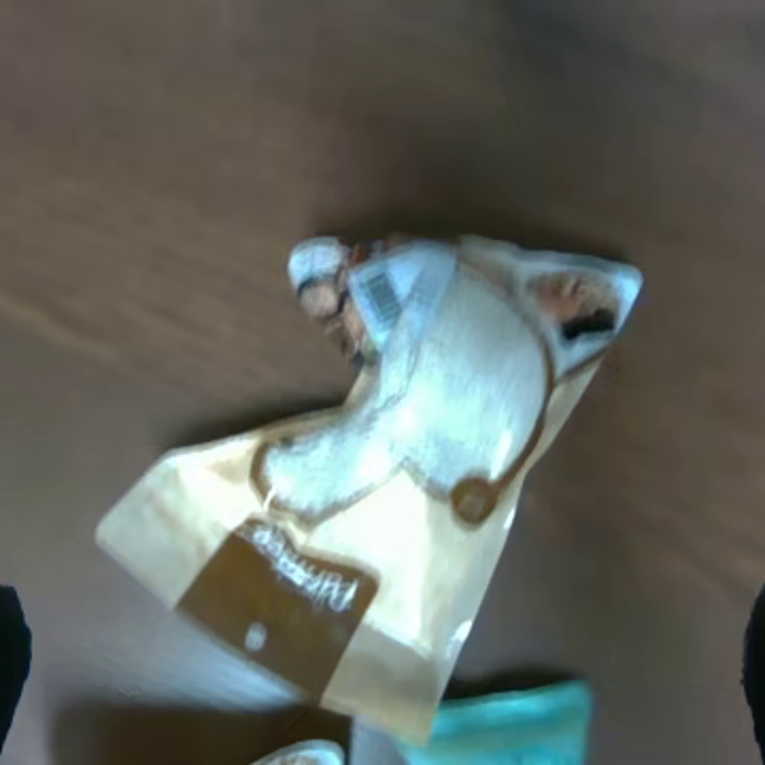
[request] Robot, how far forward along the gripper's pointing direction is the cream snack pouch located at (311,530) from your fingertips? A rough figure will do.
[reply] Looks like 16 centimetres.
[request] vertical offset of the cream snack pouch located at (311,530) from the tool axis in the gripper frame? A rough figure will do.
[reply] Move the gripper 11 centimetres down.
